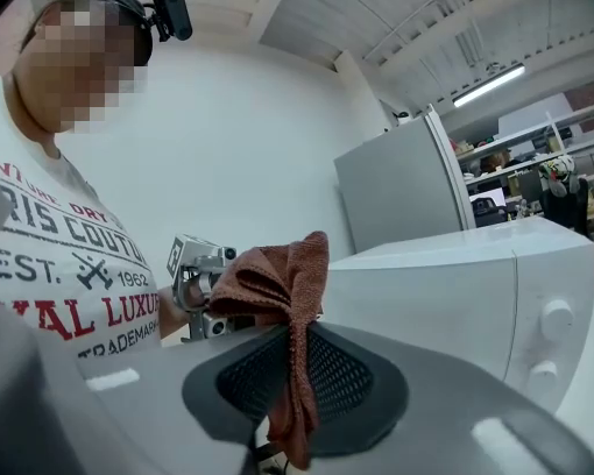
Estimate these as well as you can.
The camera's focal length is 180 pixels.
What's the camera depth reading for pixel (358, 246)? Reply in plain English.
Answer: Somewhere near 88.7 centimetres.
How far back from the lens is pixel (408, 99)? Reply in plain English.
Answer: I'd estimate 205.2 centimetres.
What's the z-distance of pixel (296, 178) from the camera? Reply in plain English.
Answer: Close to 94.2 centimetres.
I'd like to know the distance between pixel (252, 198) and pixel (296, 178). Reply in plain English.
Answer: Somewhere around 28.8 centimetres.
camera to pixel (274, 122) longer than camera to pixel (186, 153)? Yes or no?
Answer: Yes
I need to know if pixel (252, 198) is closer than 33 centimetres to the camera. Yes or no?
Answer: No
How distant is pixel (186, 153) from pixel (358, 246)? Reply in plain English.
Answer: My estimate is 94.6 centimetres.
